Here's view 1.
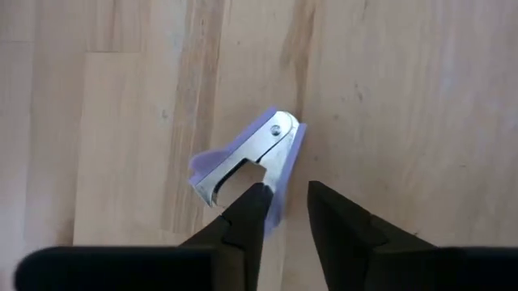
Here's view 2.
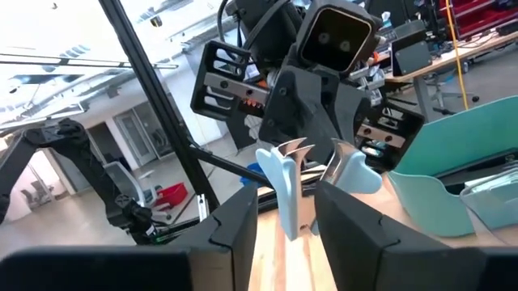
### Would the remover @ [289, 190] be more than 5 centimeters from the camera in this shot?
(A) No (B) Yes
B

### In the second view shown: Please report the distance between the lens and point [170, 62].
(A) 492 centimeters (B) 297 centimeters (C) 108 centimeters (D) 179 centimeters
A

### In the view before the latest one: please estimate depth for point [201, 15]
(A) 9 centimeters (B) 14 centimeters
B

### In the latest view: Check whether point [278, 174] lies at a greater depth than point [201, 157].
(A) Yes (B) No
B

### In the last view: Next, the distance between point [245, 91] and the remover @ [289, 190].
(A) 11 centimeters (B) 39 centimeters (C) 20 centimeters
A

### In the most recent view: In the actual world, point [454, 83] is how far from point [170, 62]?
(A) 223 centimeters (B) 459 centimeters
B

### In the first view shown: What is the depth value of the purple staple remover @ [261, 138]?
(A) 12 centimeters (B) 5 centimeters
A

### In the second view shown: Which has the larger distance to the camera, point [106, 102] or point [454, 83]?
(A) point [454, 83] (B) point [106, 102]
B

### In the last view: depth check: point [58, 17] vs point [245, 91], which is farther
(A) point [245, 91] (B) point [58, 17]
B

